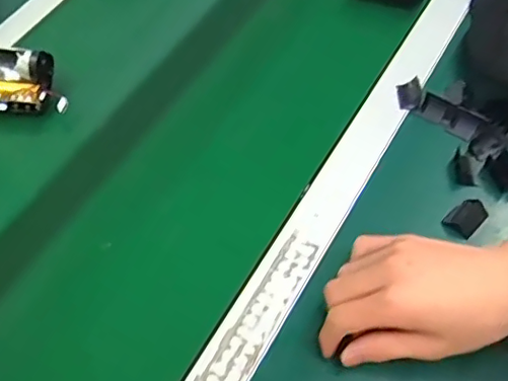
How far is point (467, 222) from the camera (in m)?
0.476
